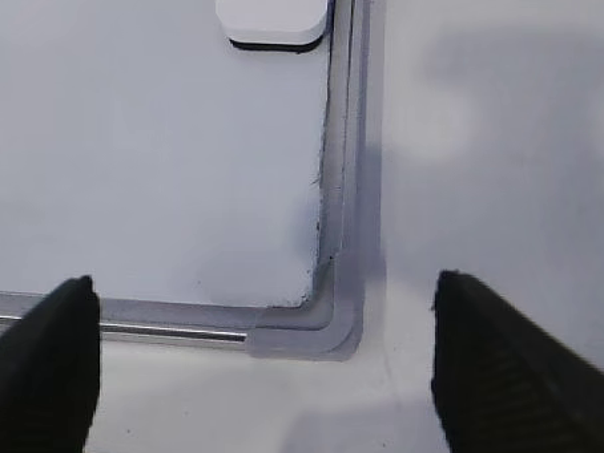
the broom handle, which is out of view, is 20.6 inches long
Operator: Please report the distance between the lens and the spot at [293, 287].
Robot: 298mm
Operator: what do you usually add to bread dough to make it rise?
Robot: yeast
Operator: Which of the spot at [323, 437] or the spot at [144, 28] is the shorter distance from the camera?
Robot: The spot at [323, 437]
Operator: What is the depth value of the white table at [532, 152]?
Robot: 330mm
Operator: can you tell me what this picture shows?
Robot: a close view of the corner of a white board with a grey and metallic frame on a pale surface, with a small white object on the board and two dark gripper fingers at the bottom.
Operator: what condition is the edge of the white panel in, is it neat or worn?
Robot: it looks worn and ragged, especially along the right side near the corner.
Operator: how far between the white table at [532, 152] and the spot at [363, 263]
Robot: 103mm
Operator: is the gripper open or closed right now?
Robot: the gripper is open, with a wide gap between its fingers.
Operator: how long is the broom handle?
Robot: 20.6 inches
